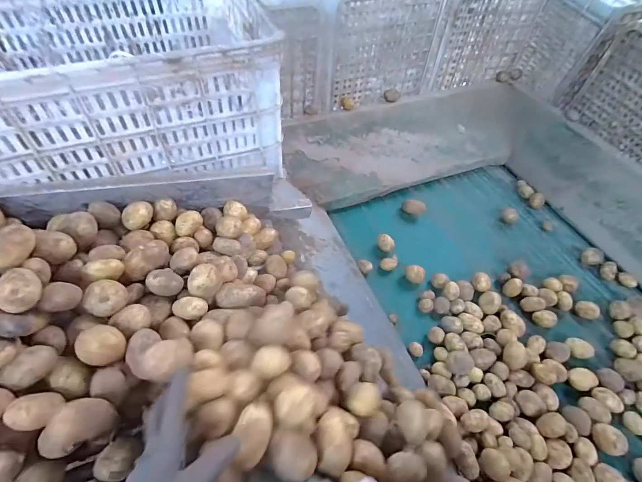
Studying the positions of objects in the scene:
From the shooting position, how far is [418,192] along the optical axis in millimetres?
1064

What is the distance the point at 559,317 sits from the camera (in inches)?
30.94

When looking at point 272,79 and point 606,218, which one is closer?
point 272,79

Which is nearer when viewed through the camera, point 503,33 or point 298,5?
point 298,5

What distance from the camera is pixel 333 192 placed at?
0.96 metres

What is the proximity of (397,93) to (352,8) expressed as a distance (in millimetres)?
295

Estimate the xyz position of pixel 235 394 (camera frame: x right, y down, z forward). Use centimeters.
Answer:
(-9.6, 17.2, 38.7)

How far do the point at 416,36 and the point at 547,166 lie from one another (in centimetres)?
53.6

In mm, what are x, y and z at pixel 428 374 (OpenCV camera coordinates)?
(215, 269, 691)

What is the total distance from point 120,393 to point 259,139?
17.44 inches

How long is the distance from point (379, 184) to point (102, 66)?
75.8cm

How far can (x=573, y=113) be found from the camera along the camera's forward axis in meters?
1.04

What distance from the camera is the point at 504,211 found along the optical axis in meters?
0.99

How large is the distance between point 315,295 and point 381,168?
547mm

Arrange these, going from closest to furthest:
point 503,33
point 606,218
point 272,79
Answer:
point 272,79
point 606,218
point 503,33

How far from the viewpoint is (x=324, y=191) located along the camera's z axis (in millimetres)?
944

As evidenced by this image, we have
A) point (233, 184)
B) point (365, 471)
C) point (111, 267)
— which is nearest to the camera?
point (365, 471)

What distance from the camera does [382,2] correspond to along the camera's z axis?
85.9 cm

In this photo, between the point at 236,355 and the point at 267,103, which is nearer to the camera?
the point at 236,355

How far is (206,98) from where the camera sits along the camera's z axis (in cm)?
53.6

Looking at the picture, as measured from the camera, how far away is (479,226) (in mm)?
1011

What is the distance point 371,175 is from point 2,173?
32.29 inches

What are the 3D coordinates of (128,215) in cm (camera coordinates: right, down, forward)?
(-29.4, -3.9, 52.6)
